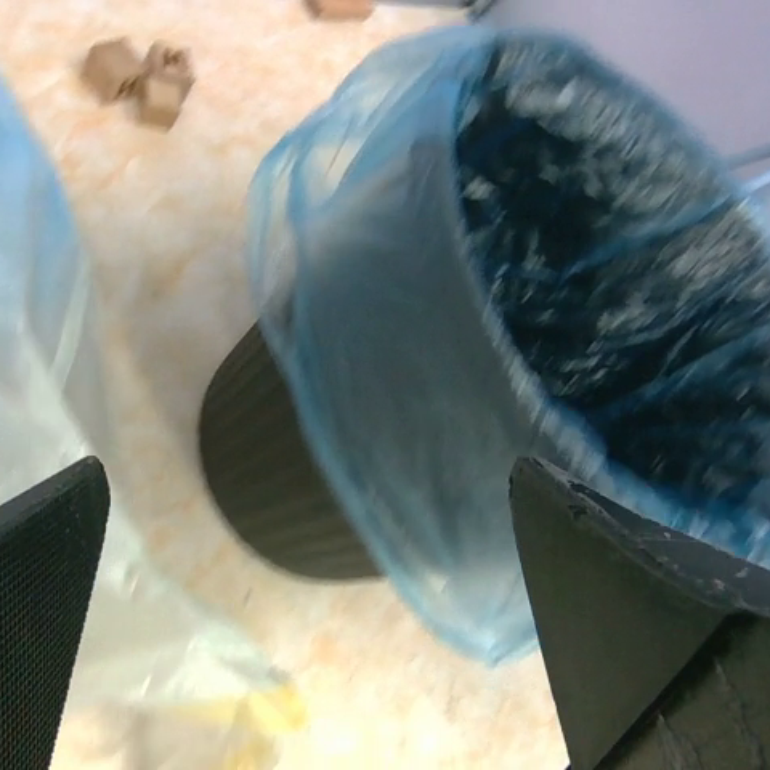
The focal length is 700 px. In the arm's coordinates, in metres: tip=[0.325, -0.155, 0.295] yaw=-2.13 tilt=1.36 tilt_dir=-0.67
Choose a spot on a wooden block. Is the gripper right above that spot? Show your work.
Wooden block: pixel (111, 71)
Going straight down, the gripper lands at: (113, 595)
Error right in the image ≈ -0.034 m
Error up in the image ≈ 0.368 m
Image right, in the arm's axes = (cos(yaw), sin(yaw)) = (cos(-2.13), sin(-2.13)) = (-0.531, -0.848)
Image up, in the arm's axes = (-sin(yaw), cos(yaw)) = (0.848, -0.531)
Move = error right × image right + error up × image up = -0.034 × (-0.531, -0.848) + 0.368 × (0.848, -0.531) = (0.330, -0.167) m
Goal = tip + move = (0.325, -0.155) + (0.330, -0.167) = (0.655, -0.322) m
Length of the move = √(0.330² + (-0.167)²) = 0.370 m
Lined up (within 0.02 m)? 0.370 ≥ 0.02, so no
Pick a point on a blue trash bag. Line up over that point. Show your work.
Blue trash bag: pixel (522, 284)
Going straight down, the gripper lands at: (113, 595)
Error right in the image ≈ 0.181 m
Error up in the image ≈ 0.169 m
Image right, in the arm's axes = (cos(yaw), sin(yaw)) = (cos(-2.13), sin(-2.13)) = (-0.531, -0.848)
Image up, in the arm's axes = (-sin(yaw), cos(yaw)) = (0.848, -0.531)
Move = error right × image right + error up × image up = 0.181 × (-0.531, -0.848) + 0.169 × (0.848, -0.531) = (0.047, -0.243) m
Goal = tip + move = (0.325, -0.155) + (0.047, -0.243) = (0.372, -0.398) m
Length of the move = √(0.047² + (-0.243)²) = 0.248 m
Already lined up (within 0.02 m)? 0.248 ≥ 0.02, so no
